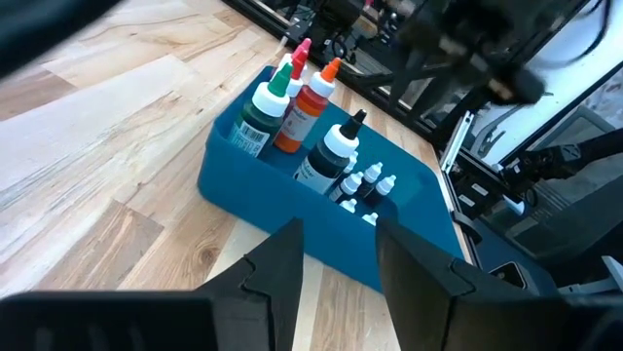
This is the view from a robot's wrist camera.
> Looking down the gripper's axis, how far ahead of the tips is the blue tray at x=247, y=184?
Approx. 13.4 cm.
> For the TCP to reach the small white cap at x=271, y=103, what translation is needed in the TCP frame?
Left: 4.4 cm, then up: 2.6 cm, then forward: 15.7 cm.
> Give the straight-line distance between the small bottle at x=373, y=172 and the tool tip.
Approx. 28.9 cm.
> Which way is the blue tray from the fingertips, left or right, and how far?
Left: 6.2 cm.
